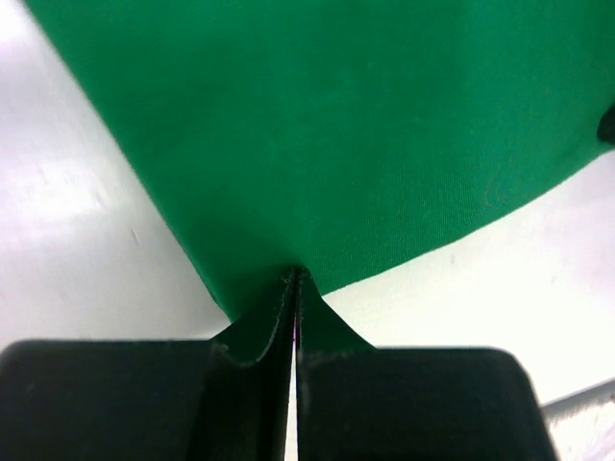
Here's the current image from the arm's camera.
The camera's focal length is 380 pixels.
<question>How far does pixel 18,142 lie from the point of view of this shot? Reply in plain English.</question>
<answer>10.6 cm from the camera.</answer>
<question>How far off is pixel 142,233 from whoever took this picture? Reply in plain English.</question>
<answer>The camera is 12.7 cm from pixel 142,233.</answer>
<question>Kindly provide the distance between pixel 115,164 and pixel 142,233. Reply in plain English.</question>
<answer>I'd say 2.5 cm.</answer>
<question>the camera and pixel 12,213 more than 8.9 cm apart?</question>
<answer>Yep</answer>
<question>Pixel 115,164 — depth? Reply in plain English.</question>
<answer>It's about 11.6 cm away.</answer>
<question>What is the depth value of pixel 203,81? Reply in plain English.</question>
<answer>11.2 cm or so.</answer>
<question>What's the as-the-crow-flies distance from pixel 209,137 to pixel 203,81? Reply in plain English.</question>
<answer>1.7 cm or so.</answer>
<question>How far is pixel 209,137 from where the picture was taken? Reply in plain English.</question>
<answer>Maybe 11.9 cm.</answer>
